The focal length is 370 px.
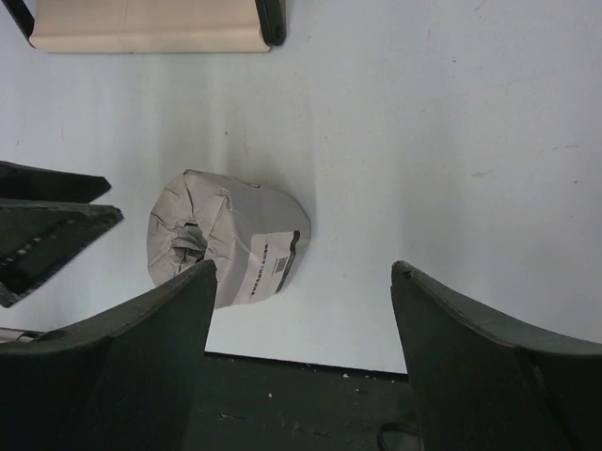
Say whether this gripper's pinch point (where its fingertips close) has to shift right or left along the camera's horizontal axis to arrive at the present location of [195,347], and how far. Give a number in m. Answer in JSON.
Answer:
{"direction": "left", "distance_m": 0.035}

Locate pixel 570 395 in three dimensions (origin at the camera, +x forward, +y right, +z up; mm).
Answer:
(52, 38, -24)

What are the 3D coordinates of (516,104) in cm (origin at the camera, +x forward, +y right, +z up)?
(27.6, 16.1, 9.4)

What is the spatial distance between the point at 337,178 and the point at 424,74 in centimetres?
11.6

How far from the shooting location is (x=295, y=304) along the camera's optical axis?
361 millimetres

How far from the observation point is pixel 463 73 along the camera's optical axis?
29.5cm

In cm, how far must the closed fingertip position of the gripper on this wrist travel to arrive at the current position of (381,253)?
18.6

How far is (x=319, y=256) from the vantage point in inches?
13.81

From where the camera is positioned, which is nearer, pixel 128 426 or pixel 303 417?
pixel 128 426

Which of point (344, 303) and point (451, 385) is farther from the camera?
point (344, 303)

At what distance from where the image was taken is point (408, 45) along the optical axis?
0.32m

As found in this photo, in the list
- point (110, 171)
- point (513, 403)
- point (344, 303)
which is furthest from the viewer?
point (110, 171)

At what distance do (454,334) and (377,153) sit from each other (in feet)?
0.85

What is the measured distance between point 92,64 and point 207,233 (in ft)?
1.41

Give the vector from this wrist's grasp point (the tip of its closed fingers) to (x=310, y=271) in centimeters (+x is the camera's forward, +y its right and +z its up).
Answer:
(20.5, 0.6, -2.4)

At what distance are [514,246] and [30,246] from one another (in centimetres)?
33.1

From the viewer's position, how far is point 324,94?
1.157ft

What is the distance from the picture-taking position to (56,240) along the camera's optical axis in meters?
0.23

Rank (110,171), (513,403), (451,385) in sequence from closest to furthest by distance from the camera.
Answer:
(513,403)
(451,385)
(110,171)

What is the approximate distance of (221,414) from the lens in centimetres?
39.6

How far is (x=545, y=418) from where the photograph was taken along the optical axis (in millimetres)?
58

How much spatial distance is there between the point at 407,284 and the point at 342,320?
0.725 feet

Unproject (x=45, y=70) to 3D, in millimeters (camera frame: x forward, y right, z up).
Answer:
(593, -424, 257)

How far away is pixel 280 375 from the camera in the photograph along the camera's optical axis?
14.32 inches

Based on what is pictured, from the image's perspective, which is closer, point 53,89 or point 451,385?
point 451,385

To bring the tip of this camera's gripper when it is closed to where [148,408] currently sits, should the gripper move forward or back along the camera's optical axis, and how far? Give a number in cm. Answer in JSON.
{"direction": "back", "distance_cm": 6.3}

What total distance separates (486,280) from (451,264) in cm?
2.8
